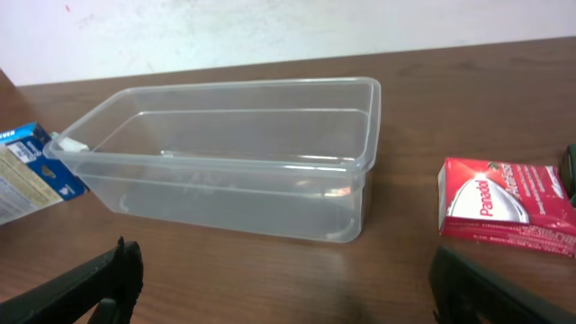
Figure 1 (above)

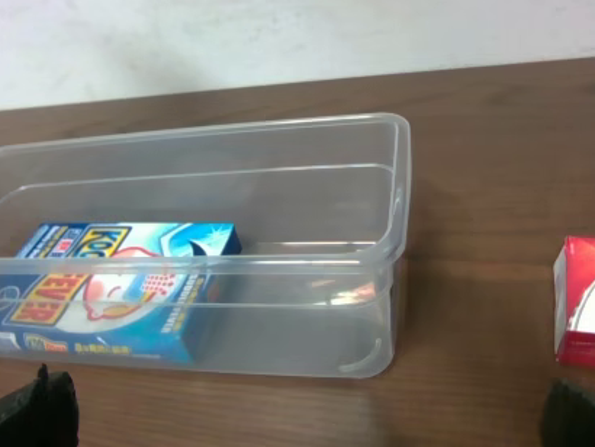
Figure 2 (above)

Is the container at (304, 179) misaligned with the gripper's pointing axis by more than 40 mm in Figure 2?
no
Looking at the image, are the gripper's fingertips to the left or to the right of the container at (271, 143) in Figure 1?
right
